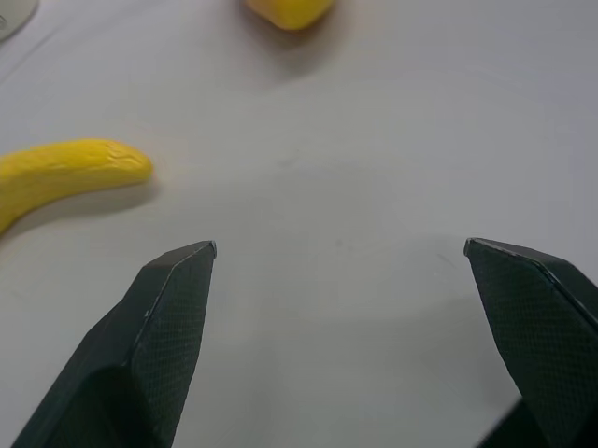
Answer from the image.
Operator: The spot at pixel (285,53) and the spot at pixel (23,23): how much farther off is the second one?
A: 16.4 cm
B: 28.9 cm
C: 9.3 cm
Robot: A: 16.4 cm
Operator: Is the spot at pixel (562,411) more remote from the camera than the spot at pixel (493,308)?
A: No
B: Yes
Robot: A: No
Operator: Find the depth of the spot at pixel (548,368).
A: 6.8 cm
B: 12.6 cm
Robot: A: 6.8 cm
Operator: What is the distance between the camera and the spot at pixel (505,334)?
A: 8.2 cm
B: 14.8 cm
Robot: A: 8.2 cm
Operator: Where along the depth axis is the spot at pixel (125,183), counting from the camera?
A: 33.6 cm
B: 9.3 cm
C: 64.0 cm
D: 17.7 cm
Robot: D: 17.7 cm
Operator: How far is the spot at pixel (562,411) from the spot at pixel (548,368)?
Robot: 0.7 cm
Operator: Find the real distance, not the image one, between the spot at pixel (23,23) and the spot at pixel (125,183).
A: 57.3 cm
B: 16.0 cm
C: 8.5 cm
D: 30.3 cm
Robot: D: 30.3 cm
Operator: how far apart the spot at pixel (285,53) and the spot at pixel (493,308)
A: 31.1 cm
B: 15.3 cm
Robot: B: 15.3 cm
